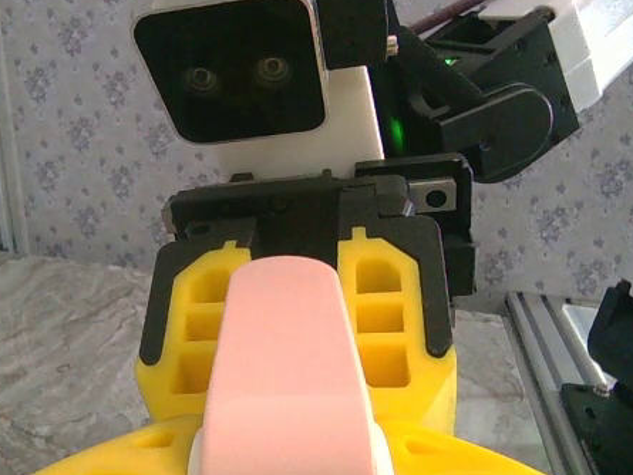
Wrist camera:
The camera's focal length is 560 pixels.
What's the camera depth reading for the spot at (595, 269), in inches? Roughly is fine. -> 29 inches
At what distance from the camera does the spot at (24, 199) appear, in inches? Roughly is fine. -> 32 inches
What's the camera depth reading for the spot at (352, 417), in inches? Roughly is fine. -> 3 inches
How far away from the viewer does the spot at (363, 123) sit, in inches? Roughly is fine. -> 6 inches
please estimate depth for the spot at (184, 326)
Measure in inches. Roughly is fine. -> 5 inches
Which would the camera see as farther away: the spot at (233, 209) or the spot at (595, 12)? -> The spot at (595, 12)
